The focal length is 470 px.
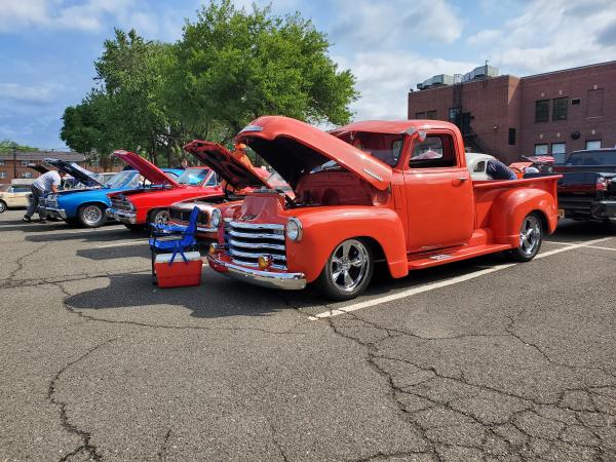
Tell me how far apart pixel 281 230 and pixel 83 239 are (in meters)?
7.60

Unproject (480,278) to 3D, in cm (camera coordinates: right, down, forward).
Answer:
(231, 64, 629)

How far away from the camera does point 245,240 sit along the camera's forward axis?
532 centimetres

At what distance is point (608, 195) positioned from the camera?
9.91 metres

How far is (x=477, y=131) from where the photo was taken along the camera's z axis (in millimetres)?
38969

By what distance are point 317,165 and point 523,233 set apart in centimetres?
347

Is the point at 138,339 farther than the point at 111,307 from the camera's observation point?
No

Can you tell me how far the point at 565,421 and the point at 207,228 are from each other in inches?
262

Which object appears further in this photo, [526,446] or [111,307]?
[111,307]

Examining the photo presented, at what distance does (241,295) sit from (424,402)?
9.97 feet

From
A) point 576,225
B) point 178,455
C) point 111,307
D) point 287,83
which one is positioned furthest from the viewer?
point 287,83

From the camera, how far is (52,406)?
3.03m

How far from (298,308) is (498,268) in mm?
3421

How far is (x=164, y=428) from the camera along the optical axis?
108 inches

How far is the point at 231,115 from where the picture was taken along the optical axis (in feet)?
80.6

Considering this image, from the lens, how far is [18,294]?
5.93m

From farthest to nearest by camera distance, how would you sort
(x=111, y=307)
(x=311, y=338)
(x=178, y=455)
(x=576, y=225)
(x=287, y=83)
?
(x=287, y=83)
(x=576, y=225)
(x=111, y=307)
(x=311, y=338)
(x=178, y=455)

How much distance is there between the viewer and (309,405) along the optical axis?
301 centimetres

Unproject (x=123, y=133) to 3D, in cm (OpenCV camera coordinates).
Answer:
(-1387, -730, 3541)

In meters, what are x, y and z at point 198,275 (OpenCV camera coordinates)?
(-1.41, 0.58, 6.08)

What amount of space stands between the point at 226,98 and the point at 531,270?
67.7 feet

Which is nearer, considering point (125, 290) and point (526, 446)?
point (526, 446)

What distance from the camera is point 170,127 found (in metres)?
37.8
